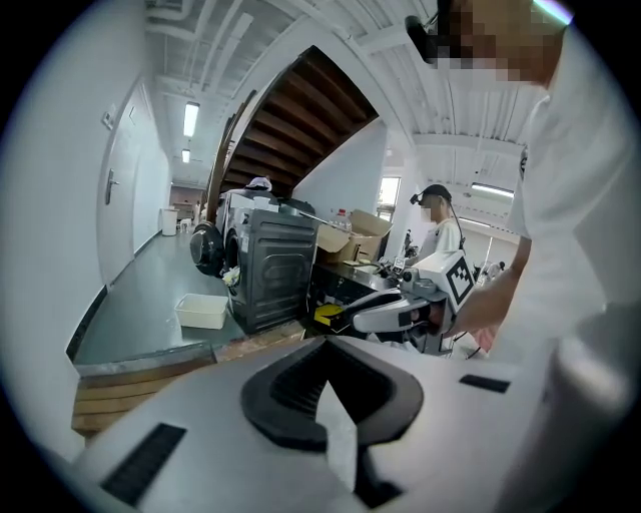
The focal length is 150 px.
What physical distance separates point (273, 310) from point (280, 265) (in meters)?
0.35

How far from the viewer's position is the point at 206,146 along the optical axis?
2.87m

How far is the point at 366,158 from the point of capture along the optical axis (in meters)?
1.81

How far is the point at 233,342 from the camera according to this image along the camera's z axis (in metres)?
0.86

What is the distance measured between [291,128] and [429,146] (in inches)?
80.97

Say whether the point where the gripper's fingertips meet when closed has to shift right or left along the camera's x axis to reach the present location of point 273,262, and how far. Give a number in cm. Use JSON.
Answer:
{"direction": "left", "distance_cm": 31.8}

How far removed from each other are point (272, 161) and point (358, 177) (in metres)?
1.31

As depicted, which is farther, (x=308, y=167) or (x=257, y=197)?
(x=308, y=167)

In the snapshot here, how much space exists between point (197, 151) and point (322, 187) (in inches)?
163.09

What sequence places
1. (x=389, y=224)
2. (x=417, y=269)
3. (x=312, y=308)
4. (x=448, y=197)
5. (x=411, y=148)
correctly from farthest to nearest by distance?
1. (x=411, y=148)
2. (x=389, y=224)
3. (x=312, y=308)
4. (x=448, y=197)
5. (x=417, y=269)

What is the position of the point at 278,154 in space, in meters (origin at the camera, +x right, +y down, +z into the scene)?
(-0.666, -1.601, 2.013)

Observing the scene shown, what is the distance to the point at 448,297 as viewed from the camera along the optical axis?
161mm

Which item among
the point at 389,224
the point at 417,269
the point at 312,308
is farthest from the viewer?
the point at 389,224

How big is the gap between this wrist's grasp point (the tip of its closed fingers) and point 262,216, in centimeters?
83.1

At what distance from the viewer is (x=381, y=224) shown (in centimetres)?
167.4

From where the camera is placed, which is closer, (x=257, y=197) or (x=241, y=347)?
(x=241, y=347)

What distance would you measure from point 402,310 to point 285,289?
0.99 metres

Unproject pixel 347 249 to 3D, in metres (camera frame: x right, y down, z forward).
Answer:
(0.217, -0.076, 1.309)

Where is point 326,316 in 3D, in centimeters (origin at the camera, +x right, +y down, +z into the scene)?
(3.1, 47.6, 120.2)

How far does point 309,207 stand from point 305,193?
574 millimetres

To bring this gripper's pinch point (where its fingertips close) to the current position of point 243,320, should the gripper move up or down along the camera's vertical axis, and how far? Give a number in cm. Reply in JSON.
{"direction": "down", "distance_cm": 38.3}

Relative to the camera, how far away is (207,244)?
3.597 ft

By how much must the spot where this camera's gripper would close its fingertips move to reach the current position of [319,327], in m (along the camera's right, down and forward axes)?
(-0.026, 0.505, 1.058)

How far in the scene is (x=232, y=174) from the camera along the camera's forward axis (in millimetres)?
2033

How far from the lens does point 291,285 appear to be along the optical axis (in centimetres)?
111.8

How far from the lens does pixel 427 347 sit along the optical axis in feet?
0.60

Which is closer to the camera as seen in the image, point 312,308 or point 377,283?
point 377,283
